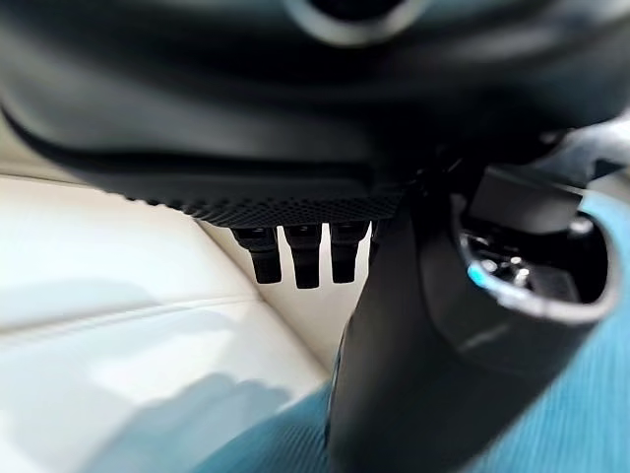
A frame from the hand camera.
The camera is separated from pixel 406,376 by 6 centimetres.
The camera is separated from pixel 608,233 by 5 centimetres.
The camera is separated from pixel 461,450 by 6 centimetres.
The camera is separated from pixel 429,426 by 6 centimetres.
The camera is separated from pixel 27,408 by 13 centimetres.
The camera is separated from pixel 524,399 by 6 centimetres.
